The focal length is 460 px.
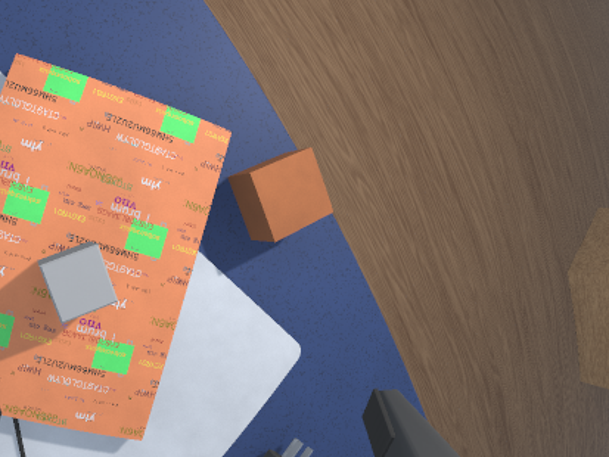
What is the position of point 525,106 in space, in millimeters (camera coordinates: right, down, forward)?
(996, -524, 1866)

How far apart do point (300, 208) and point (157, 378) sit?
0.137 m

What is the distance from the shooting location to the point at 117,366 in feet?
0.794

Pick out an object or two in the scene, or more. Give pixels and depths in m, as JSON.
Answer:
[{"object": "book", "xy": [50, 202], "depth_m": 0.220}, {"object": "block", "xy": [280, 195], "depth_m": 0.286}, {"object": "cube", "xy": [77, 280], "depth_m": 0.201}]

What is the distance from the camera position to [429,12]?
1501 mm

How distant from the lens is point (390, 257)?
137.0 cm

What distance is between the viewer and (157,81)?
0.270 metres

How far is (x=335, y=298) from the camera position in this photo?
353 mm

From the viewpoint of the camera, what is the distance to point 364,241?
51.60 inches

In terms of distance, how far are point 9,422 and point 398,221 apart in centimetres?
126.4

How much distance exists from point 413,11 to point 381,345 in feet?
4.552

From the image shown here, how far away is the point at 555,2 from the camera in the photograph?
2187mm

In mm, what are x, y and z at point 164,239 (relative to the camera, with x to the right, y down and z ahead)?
(-80, 6, 257)

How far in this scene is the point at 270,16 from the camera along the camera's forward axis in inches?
44.51

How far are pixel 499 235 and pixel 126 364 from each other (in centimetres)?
171.5
